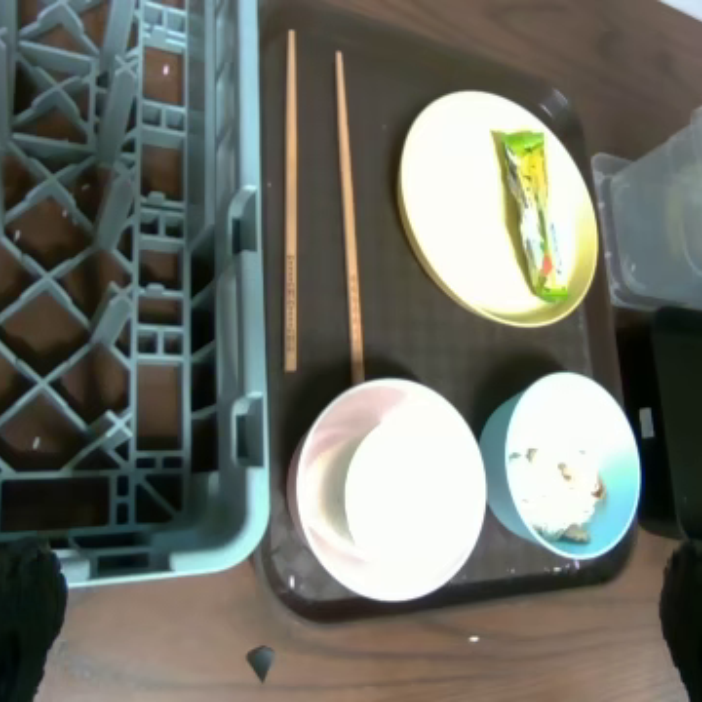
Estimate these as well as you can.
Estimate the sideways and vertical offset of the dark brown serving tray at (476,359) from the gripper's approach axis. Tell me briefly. It's 8.8 centimetres to the right and 13.2 centimetres down.
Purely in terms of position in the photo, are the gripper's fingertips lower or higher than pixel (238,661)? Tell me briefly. In the photo, the gripper's fingertips appear higher than pixel (238,661).
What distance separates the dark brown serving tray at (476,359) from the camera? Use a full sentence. The camera is 45.3 centimetres from the dark brown serving tray at (476,359).
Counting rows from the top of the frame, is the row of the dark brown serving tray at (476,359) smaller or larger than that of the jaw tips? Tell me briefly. The row number is smaller for the dark brown serving tray at (476,359).
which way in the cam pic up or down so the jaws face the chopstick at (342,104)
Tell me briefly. The gripper should go up.
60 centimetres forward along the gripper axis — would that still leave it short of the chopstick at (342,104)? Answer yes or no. No
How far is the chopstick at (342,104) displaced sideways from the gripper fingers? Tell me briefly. My estimate is 0.8 centimetres to the left.
